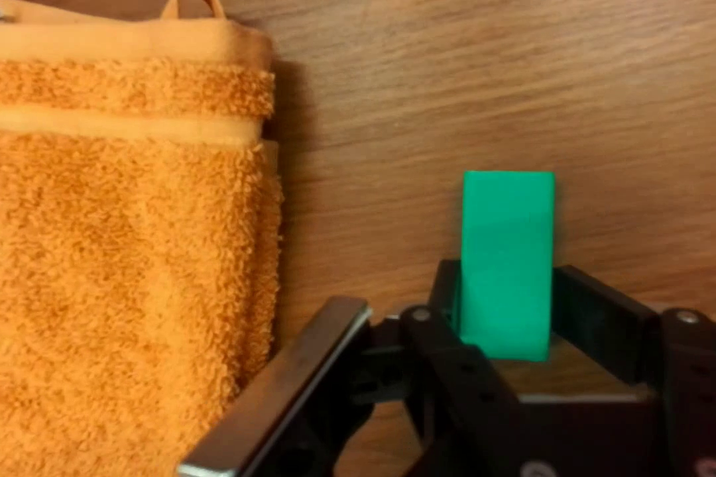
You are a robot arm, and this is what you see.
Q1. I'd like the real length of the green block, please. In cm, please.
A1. ~6.3 centimetres

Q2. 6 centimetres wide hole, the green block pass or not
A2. yep

